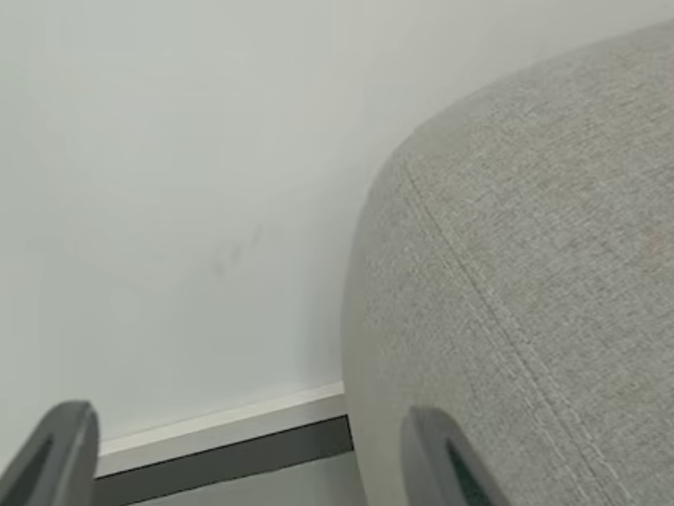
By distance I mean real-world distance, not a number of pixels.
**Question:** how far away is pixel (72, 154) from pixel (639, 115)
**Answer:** About 333 mm apart.

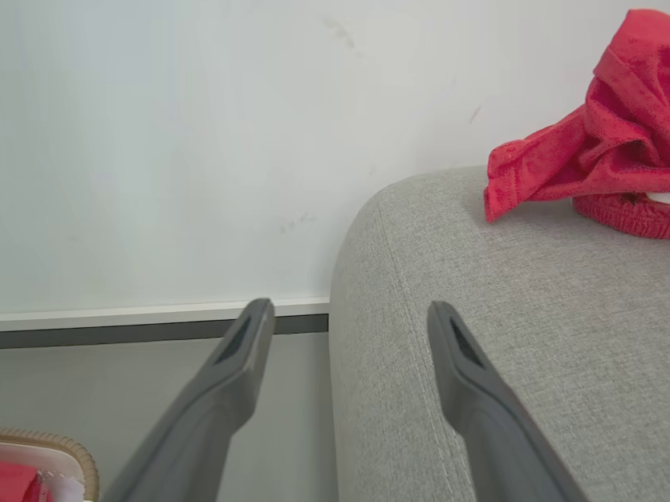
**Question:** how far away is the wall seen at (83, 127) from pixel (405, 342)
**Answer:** About 445 mm apart.

